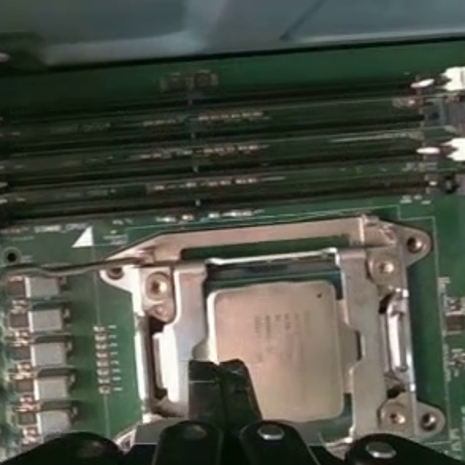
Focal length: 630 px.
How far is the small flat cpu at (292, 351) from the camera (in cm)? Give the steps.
Physical size ≈ 3.9 cm
Endpoints: (212, 358), (340, 347)
Size in pixels = √((340 - 212)² + (358 - 347)²) = 128 px
Depth = focal length · physical size / size in pixels = 630 · 3.9 / 128 = 19.2 cm
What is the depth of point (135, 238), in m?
0.20
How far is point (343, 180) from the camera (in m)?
0.19
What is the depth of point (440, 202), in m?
0.20
